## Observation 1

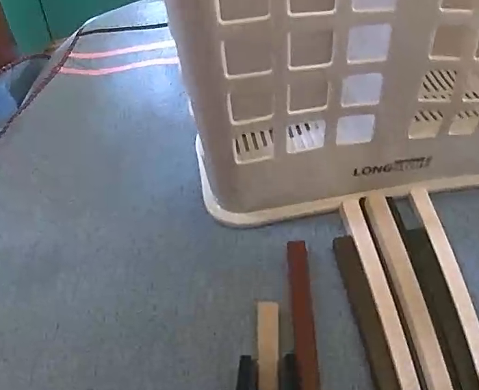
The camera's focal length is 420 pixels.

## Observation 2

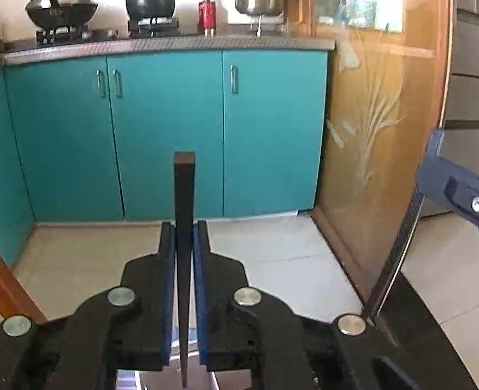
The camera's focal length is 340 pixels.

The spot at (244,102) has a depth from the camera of 1220 millimetres.
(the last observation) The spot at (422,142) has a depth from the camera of 787 millimetres.
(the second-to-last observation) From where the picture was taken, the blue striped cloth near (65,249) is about 148 millimetres away.
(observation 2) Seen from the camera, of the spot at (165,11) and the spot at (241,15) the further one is the spot at (241,15).
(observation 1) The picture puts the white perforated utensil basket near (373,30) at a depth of 107 millimetres.
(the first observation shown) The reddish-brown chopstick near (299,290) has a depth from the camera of 134 millimetres.
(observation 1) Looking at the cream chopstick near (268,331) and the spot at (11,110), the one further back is the spot at (11,110).
